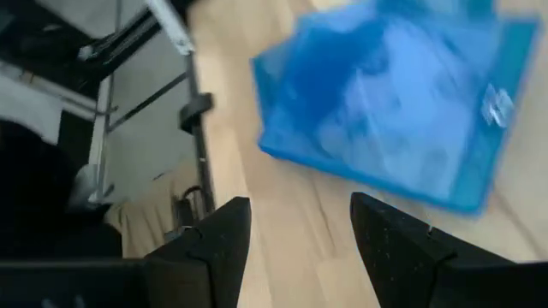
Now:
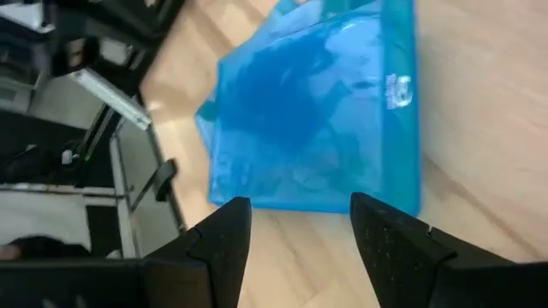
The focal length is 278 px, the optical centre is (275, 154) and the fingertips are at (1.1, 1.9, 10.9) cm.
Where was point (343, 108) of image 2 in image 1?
[435, 97]
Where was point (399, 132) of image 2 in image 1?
[483, 140]
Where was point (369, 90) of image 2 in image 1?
[465, 93]
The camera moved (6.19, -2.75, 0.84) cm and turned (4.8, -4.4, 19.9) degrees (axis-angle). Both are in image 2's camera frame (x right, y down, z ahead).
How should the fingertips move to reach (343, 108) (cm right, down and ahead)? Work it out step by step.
Match in image 1: (435, 97)
Lens distortion: small
Corrected for the turn = (435, 97) rotated by (-4.8, 4.4, -19.9) degrees = (434, 63)
Parallax in x = 434 - 343 = 91 px
Pixels from centre = 434 - 275 = 159 px
Depth = (focal length × move right - pixels from centre × move ahead) / parallax = (278 × 6.19 - 159 × 0.84) / 91 = (1720.82 - 133.56) / 91 = 1587.26 / 91 = 17.4 cm
Right of the camera = (x - centre x) × depth / focal length = (343 - 275) × 17.4 / 278 = 4.3 cm
Down from the camera = (y - centre y) × depth / focal length = (108 - 154) × 17.4 / 278 = -2.9 cm
Offset = (right, down, depth) - fingertips = (4.3, -2.9, 17.4) - (1.1, 1.9, 10.9) = (3.2, -4.8, 6.5) cm
Is that point where the fingertips would close? no
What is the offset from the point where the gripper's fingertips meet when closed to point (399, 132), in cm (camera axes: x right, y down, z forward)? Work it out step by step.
Match in image 1: (483, 140)
Lens distortion: small
Corrected for the turn = (483, 140) rotated by (-4.8, 4.4, -19.9) degrees = (501, 85)
Parallax in x = 501 - 399 = 102 px
Pixels from centre = 501 - 275 = 226 px
Depth = (focal length × move right - pixels from centre × move ahead) / parallax = (278 × 6.19 - 226 × 0.84) / 102 = (1720.82 - 189.84) / 102 = 1530.98 / 102 = 15.0 cm
Right of the camera = (x - centre x) × depth / focal length = (399 - 275) × 15.0 / 278 = 6.7 cm
Down from the camera = (y - centre y) × depth / focal length = (132 - 154) × 15.0 / 278 = -1.2 cm
Offset = (right, down, depth) - fingertips = (6.7, -1.2, 15.0) - (1.1, 1.9, 10.9) = (5.6, -3.1, 4.1) cm
Is that point where the fingertips would close? no
